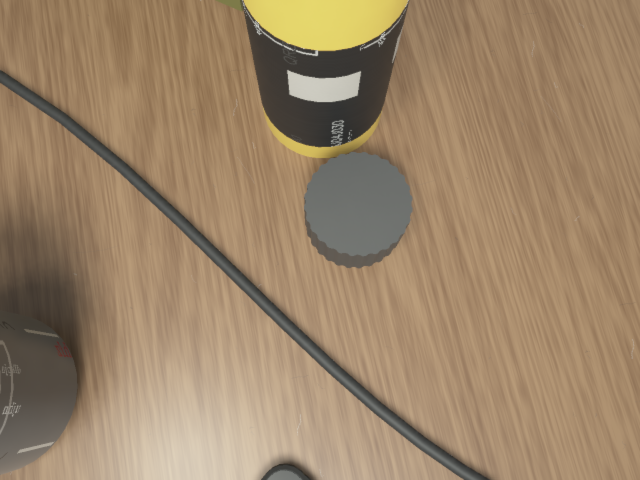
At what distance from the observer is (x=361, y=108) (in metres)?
0.261

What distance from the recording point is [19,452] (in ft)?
0.779

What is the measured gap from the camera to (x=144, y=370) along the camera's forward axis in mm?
282

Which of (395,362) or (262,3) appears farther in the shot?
(395,362)

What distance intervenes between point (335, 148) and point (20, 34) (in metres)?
0.184

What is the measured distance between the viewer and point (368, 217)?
0.269 meters

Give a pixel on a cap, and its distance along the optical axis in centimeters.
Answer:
[357,209], 27.0 centimeters

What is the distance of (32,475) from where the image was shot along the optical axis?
271mm

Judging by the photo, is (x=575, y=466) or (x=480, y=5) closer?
(x=575, y=466)

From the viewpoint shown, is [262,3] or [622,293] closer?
[262,3]

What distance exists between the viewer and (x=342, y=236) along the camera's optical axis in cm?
26.7

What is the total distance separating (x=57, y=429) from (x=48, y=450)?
2.0 centimetres

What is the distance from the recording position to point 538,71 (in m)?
0.319

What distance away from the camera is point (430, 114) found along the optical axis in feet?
1.027

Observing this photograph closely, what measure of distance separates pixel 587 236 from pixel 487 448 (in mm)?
116

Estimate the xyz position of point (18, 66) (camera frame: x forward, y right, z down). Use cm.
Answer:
(31.8, -16.1, -9.3)

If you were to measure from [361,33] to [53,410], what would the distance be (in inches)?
7.73

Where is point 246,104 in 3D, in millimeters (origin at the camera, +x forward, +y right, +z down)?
(314, -39, -71)
